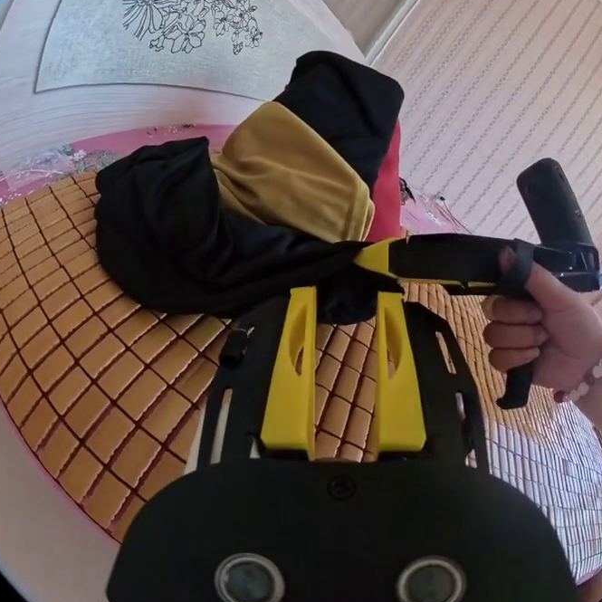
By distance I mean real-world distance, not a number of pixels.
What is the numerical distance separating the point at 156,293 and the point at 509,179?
80.44 inches

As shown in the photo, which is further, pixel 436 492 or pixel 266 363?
pixel 266 363

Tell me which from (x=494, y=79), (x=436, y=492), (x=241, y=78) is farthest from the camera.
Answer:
(x=494, y=79)

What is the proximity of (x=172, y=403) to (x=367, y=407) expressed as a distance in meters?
0.18

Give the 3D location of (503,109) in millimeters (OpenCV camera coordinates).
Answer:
(1290, -1301, 1012)

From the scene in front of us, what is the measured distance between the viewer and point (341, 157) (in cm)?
29.3

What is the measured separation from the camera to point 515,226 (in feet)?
4.49

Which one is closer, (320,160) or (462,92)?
(320,160)

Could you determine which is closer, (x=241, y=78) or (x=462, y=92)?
(x=241, y=78)

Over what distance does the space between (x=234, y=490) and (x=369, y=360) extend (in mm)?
253

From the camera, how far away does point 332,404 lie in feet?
0.75

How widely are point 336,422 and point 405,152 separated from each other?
6.058 feet

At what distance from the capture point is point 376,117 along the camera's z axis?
0.32 metres

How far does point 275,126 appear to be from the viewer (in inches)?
11.11

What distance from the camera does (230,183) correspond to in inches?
11.63

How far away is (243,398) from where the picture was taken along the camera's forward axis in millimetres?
75

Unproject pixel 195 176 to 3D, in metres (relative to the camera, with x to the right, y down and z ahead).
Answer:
(-0.115, -0.127, 0.239)

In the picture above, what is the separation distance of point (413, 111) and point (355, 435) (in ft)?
6.31

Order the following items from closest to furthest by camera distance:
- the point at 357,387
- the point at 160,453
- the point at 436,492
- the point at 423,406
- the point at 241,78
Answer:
1. the point at 436,492
2. the point at 423,406
3. the point at 160,453
4. the point at 357,387
5. the point at 241,78

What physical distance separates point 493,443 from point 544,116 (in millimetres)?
2081

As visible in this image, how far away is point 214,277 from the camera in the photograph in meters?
0.23

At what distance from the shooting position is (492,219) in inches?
56.52

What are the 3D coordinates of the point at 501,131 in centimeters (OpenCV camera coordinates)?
(130.3, -115.7, 110.1)
